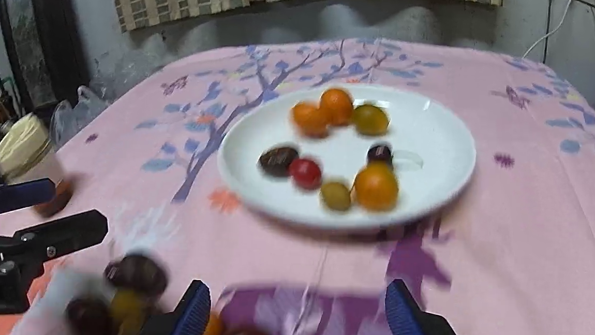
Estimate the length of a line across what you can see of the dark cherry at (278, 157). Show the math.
True size: about 3.2 cm
Endpoints: (269, 175), (285, 145)
Size in pixels = sqrt((285 - 269)^2 + (175 - 145)^2) = 34 px
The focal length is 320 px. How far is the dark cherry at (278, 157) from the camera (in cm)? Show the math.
Depth = focal length * true size / size in pixels = 320 * 3.2 / 34 = 30.1 cm
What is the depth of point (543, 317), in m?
0.164
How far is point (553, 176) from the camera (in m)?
0.257
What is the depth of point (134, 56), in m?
1.156
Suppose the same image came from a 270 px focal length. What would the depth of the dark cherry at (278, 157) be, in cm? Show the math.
Depth = focal length * true size / size in pixels = 270 * 3.2 / 34 = 25.4 cm
